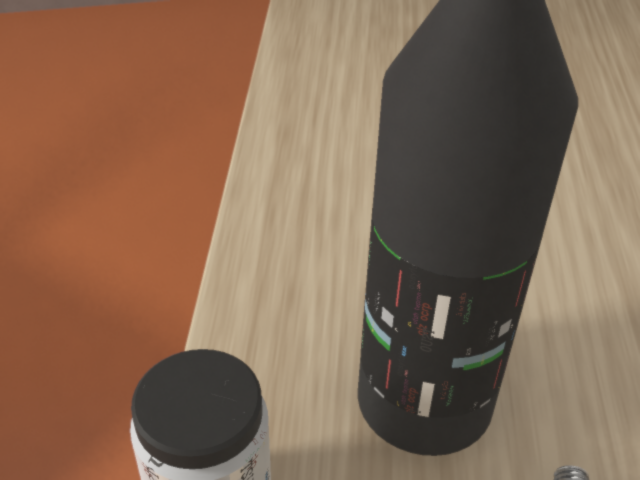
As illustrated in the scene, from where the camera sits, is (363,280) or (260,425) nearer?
(260,425)

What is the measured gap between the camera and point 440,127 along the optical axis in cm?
34.2

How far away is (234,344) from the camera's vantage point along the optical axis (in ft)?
1.832

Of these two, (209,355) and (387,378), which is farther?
(387,378)

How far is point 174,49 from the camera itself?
243.3 cm

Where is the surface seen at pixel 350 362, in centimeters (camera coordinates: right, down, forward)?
(2.0, 8.2, 54.9)

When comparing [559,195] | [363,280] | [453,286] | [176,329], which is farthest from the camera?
[176,329]

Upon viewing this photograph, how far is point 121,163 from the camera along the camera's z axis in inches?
79.85

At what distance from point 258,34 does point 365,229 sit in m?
1.975

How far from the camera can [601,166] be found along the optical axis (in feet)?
2.332

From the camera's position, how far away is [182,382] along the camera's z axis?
1.307 ft

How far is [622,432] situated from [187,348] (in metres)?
0.287

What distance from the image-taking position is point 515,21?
32.6 cm

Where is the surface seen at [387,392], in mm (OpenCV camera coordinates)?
(39, 88, 473)

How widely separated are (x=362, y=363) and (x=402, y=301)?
0.292 ft

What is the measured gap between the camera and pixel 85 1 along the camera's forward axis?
260.5 cm

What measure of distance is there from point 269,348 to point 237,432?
179mm

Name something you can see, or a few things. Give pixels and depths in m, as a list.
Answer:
- jar [200, 419]: 0.383 m
